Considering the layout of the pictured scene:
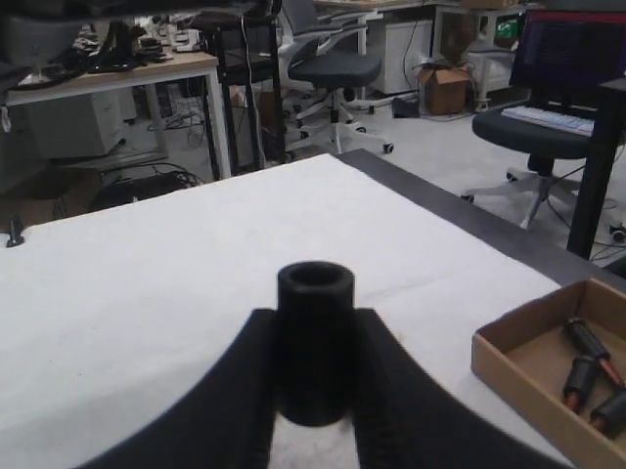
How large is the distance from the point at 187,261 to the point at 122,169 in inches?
100.94

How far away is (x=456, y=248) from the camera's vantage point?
23.80 inches

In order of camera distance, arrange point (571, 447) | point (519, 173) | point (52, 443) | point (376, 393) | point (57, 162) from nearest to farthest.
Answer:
1. point (376, 393)
2. point (571, 447)
3. point (52, 443)
4. point (519, 173)
5. point (57, 162)

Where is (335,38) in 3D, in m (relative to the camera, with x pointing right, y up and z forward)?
(0.131, 1.049, 2.888)

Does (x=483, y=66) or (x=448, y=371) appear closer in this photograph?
(x=448, y=371)

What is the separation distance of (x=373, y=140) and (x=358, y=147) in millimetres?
116

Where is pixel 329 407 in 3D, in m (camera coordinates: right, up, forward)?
(0.003, -0.044, 0.109)

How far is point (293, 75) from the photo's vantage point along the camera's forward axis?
2.67m

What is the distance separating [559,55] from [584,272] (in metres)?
1.75

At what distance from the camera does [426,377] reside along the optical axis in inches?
3.42

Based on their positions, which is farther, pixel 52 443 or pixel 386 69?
pixel 386 69

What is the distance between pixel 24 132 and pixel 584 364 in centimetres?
337.0

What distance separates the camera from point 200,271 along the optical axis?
1.940 feet

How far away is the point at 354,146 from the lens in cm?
304.2

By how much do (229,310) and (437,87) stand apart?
313.9cm

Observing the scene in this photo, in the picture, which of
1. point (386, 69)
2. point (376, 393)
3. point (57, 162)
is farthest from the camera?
point (386, 69)

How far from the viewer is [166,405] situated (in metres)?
0.41

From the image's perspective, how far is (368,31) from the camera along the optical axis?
3.58 metres

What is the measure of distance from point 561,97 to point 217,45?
4.784 feet

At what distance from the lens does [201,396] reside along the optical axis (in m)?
0.08

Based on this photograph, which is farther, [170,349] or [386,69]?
[386,69]

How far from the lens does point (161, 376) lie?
0.44 metres

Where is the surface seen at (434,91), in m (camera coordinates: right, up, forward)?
(0.851, 0.861, 3.393)
